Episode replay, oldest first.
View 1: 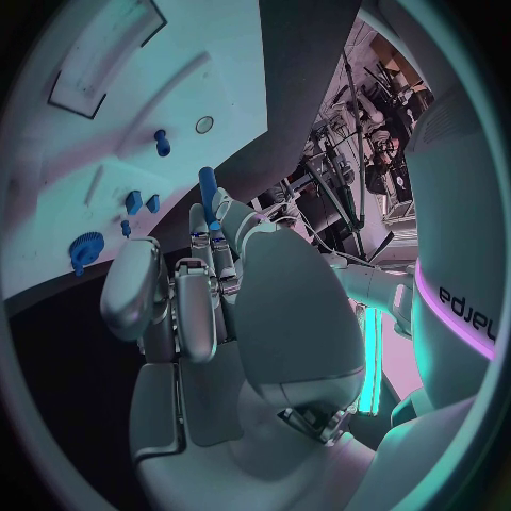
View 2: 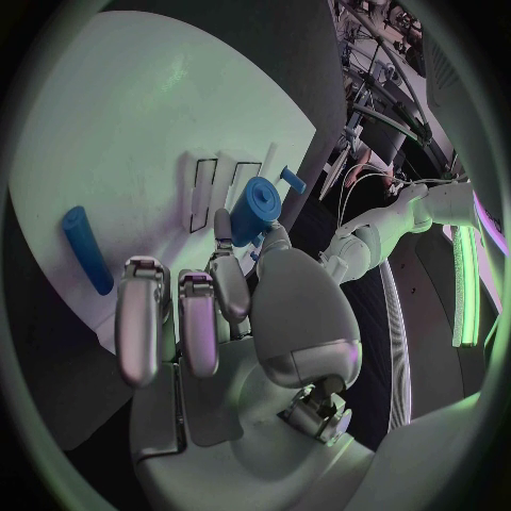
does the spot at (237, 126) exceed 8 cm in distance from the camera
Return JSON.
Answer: {"estimate": true}
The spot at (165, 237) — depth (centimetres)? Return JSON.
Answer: {"estimate_cm": 11.2}
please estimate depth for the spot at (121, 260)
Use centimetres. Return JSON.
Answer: {"estimate_cm": 8.3}
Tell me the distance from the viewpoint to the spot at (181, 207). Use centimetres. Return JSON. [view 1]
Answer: {"estimate_cm": 29.5}
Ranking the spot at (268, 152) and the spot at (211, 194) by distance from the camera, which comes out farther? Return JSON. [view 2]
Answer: {"estimate": "spot at (268, 152)"}
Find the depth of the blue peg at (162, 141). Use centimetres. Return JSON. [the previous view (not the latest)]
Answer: {"estimate_cm": 10.3}
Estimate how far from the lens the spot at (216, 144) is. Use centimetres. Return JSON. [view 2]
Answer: {"estimate_cm": 10.0}
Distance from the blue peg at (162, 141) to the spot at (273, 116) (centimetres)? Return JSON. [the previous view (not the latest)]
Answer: {"estimate_cm": 18.0}
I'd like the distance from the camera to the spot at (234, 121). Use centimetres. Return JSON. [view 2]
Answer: {"estimate_cm": 9.9}
